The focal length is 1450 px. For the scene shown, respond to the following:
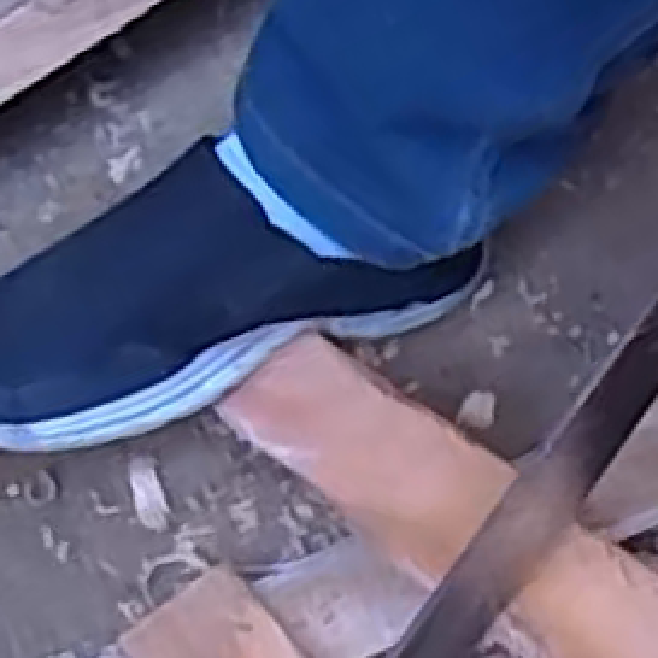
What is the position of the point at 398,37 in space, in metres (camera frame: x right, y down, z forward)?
(0.027, -0.109, 0.556)

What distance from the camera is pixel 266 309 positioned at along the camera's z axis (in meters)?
0.645

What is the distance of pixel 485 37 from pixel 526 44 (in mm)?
15

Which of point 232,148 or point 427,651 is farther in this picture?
point 232,148

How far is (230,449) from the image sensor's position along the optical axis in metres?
0.714

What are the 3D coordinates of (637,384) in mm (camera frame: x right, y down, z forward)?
(106, 19, 492)

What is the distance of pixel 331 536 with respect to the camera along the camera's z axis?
2.313 feet

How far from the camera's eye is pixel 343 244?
629 mm

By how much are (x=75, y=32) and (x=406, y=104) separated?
15.7 centimetres

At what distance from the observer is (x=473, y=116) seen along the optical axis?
0.574 metres

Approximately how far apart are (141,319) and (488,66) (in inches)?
7.26

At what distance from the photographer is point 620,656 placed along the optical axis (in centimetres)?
51.4

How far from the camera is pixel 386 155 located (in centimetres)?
59.4

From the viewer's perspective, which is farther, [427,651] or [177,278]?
[177,278]

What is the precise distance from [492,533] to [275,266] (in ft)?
0.582

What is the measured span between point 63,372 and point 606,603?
0.247 meters

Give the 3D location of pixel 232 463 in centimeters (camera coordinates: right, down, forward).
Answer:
(-4.7, 6.6, 71.5)

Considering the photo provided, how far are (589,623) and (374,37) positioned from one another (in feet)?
0.771

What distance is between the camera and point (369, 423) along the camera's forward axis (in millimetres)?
628

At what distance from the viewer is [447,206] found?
602 millimetres
